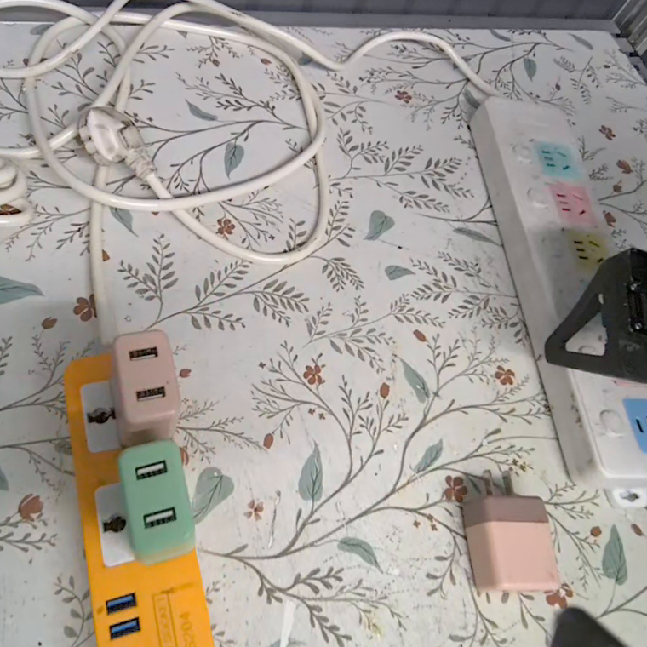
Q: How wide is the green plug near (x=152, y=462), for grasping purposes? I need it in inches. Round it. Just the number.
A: 1
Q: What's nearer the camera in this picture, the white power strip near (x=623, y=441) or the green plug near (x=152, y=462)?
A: green plug
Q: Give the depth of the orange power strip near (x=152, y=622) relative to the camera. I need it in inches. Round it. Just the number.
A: 10
